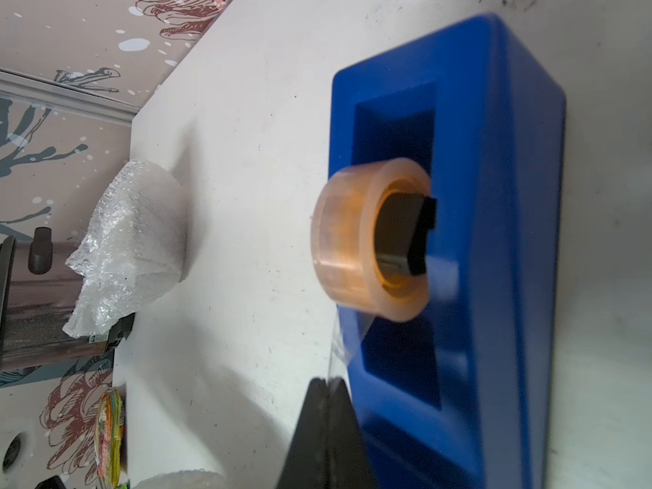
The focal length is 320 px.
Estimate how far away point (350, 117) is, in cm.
11.1
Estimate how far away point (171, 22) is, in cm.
47.4
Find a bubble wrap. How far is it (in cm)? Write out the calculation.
Pixel: (129, 258)
Endpoints: (88, 334), (173, 177)
Apparent size = sqrt((173 - 88)**2 + (334 - 177)**2) = 179 px
Real size ~ 19.9 cm
Depth = focal length * real size / apparent size = 320 * 19.9 / 179 = 35.6 cm
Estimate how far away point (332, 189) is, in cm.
9.9
